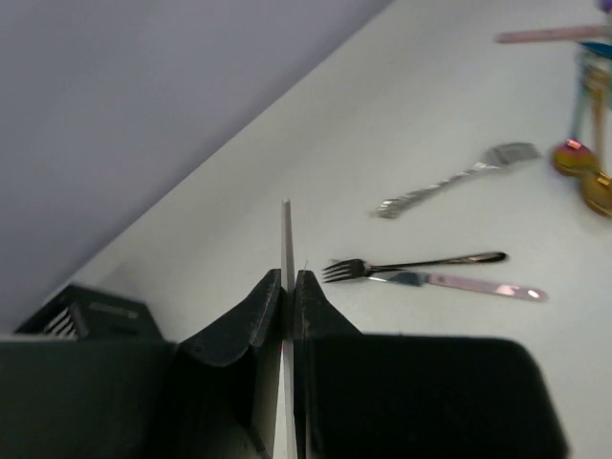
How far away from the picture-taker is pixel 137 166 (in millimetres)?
543

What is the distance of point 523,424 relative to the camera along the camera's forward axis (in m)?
0.029

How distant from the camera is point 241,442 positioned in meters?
0.076

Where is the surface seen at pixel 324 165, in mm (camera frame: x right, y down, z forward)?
(32, -98, 526)

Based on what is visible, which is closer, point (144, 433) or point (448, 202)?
point (144, 433)

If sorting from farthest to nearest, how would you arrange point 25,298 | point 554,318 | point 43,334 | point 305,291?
1. point 25,298
2. point 43,334
3. point 554,318
4. point 305,291

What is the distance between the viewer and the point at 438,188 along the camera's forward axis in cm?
46.5

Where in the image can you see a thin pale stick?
(286, 229)

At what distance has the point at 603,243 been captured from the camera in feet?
1.276

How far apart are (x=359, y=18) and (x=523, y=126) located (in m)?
0.303

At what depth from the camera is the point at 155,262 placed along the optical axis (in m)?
0.557

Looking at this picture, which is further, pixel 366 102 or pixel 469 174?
pixel 366 102

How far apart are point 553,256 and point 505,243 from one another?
0.048 metres

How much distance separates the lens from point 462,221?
1.450 ft

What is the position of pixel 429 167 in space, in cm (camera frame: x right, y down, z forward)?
(16.4, -8.7, 47.8)

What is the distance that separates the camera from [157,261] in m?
0.557

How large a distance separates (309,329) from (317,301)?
2.0 centimetres

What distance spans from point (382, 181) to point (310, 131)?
140mm

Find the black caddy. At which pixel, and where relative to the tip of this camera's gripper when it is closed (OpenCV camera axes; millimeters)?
[92, 311], offset (-222, 65, 251)
